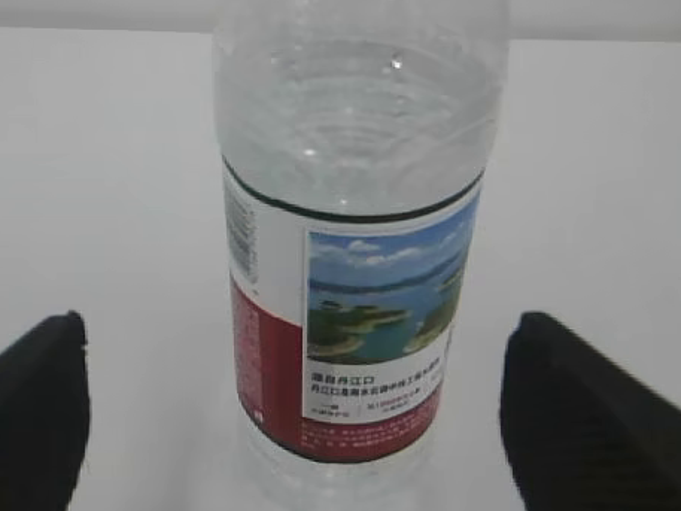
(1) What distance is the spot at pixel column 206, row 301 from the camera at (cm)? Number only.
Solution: 29.6
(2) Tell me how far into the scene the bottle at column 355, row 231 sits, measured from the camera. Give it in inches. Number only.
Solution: 6.0
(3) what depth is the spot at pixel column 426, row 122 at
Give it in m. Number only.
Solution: 0.144
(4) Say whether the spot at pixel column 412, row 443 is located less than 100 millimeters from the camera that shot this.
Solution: no
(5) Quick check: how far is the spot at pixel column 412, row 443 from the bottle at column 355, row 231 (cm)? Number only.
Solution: 8.8
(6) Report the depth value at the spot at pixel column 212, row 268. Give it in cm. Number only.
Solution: 30.9
